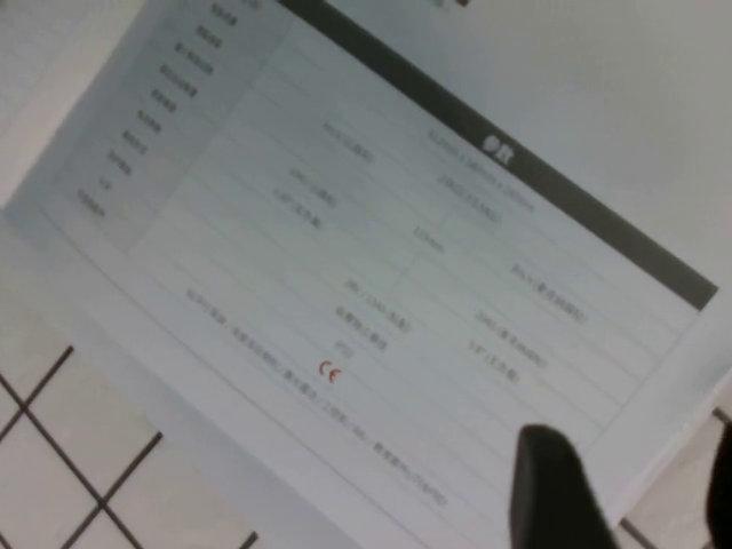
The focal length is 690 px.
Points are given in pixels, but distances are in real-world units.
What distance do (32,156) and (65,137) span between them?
1.4 cm

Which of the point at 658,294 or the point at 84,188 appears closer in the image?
the point at 658,294

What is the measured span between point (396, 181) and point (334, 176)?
19mm

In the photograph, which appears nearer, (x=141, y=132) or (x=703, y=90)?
(x=703, y=90)

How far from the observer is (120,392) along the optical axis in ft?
0.842

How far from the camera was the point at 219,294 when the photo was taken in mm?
224

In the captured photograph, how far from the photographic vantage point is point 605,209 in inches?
7.61

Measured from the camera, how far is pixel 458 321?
199mm

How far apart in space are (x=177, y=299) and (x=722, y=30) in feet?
0.591

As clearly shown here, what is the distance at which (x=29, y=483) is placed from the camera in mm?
267

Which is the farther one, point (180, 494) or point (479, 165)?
point (180, 494)

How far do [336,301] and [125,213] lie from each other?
0.274ft

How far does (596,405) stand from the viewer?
0.195m

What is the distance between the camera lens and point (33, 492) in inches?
10.46

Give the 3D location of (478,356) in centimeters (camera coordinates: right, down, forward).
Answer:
(3.3, 1.9, 19.8)

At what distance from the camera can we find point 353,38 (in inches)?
8.33

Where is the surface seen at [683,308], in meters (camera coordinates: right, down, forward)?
(0.087, 0.005, 0.191)

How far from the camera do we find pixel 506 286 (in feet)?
0.647

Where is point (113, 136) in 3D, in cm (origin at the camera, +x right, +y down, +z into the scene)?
(-8.4, -5.2, 23.6)

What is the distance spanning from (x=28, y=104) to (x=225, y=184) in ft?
0.265

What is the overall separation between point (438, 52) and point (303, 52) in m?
0.043
